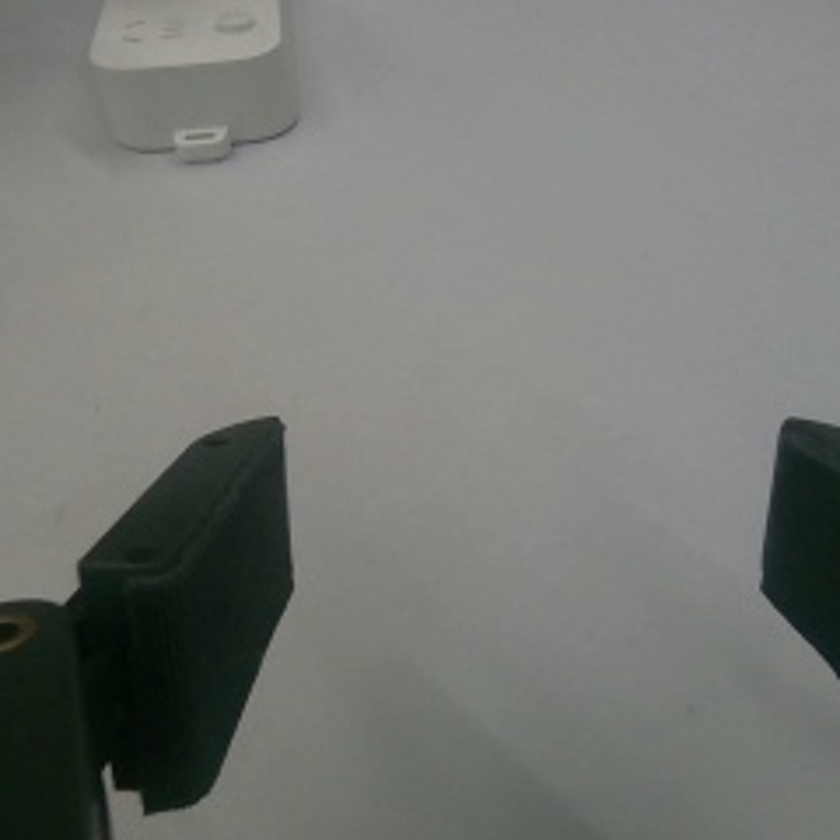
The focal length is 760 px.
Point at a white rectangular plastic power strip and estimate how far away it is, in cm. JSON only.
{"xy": [190, 68], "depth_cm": 25.8}
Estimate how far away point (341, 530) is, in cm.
17.4
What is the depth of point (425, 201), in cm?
25.9
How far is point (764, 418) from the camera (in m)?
0.196
